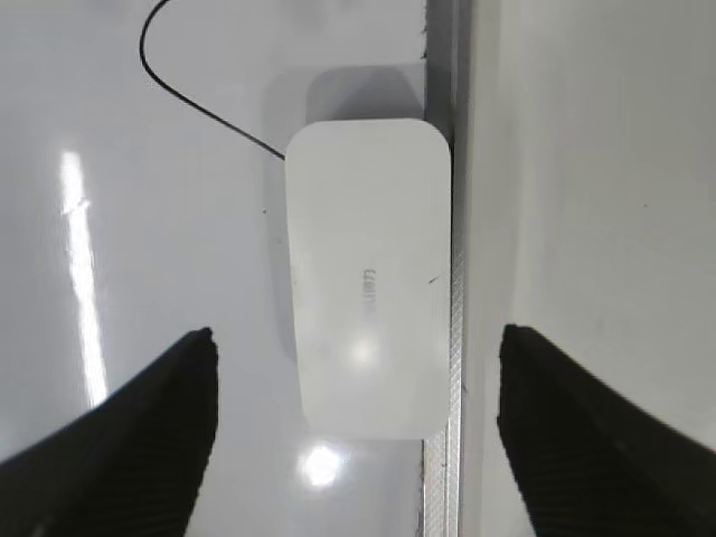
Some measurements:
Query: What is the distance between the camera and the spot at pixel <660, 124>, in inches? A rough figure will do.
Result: 9 inches.
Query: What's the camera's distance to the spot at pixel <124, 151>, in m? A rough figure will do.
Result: 0.25 meters.
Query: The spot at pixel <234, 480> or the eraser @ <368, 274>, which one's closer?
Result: The eraser @ <368, 274>.
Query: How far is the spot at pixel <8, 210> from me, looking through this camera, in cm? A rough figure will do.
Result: 26 centimeters.
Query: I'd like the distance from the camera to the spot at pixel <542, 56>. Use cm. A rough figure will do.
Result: 22 centimeters.
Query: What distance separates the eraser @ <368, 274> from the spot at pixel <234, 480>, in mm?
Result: 144 millimeters.
